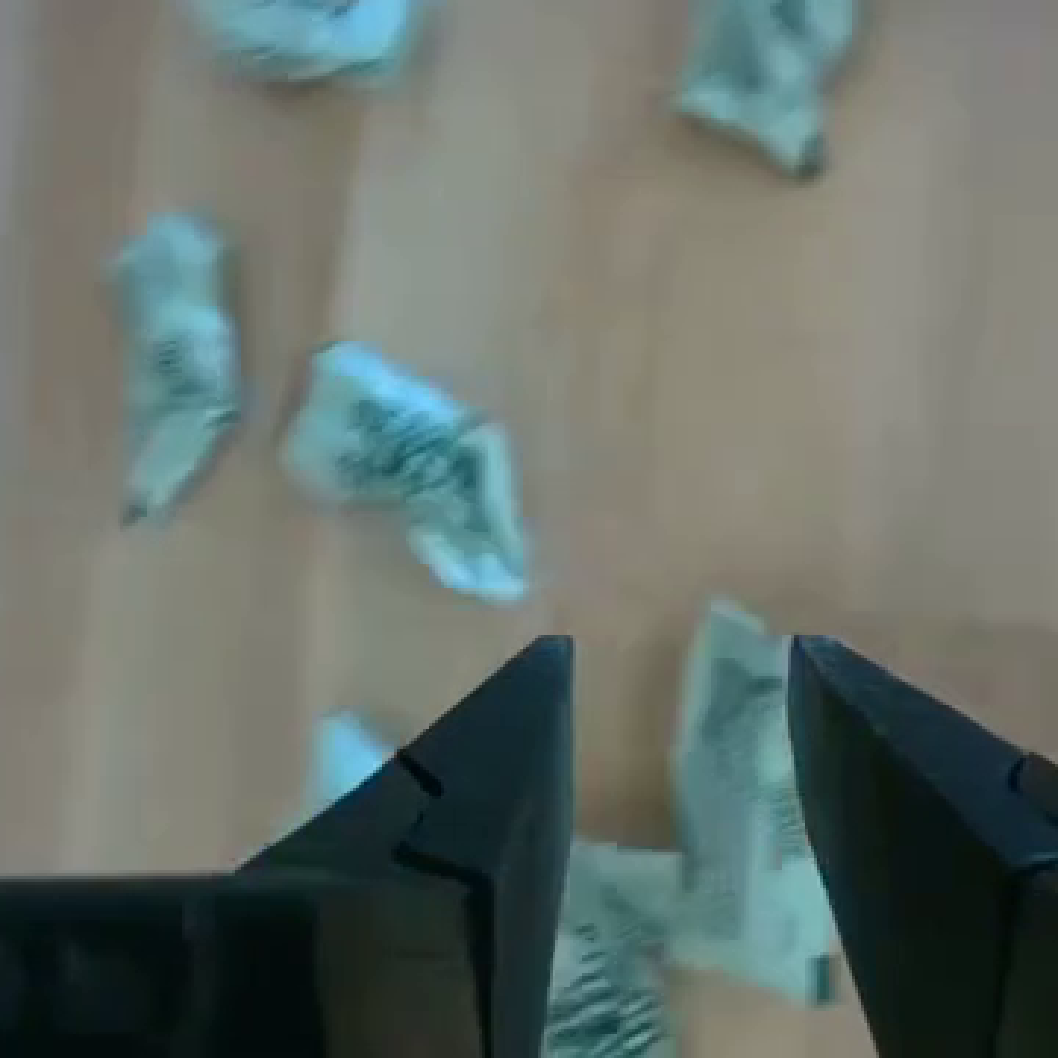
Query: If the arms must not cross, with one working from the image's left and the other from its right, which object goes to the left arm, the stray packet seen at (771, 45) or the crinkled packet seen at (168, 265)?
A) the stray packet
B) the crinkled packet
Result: B
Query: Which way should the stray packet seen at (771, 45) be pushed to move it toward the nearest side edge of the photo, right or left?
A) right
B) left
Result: A
